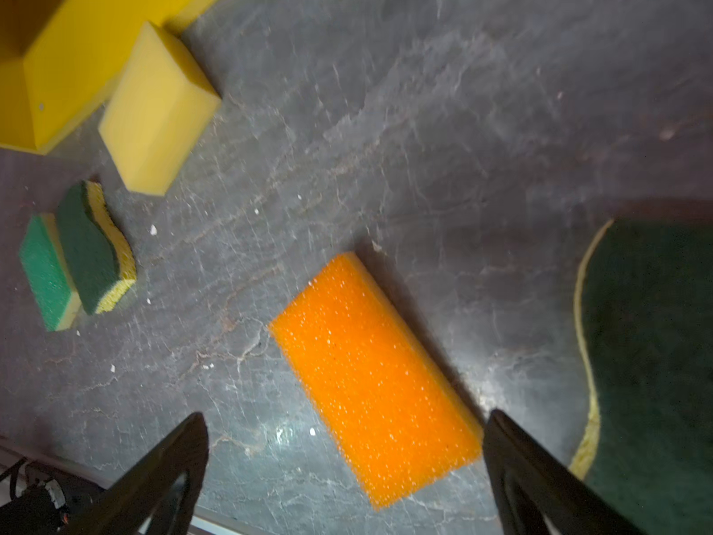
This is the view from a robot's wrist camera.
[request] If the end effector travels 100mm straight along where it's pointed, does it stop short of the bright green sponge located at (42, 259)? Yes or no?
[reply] Yes
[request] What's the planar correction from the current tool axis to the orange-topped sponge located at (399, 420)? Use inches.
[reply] 1.1in right; 1.8in down
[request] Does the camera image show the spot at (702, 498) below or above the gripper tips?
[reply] Below
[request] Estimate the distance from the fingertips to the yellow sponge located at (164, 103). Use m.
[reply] 0.232m
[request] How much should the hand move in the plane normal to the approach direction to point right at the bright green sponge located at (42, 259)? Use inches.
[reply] 13.6in left; 2.5in down
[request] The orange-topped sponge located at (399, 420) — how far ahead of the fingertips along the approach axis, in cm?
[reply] 4.0cm
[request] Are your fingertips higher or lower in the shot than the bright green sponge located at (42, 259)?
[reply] Lower
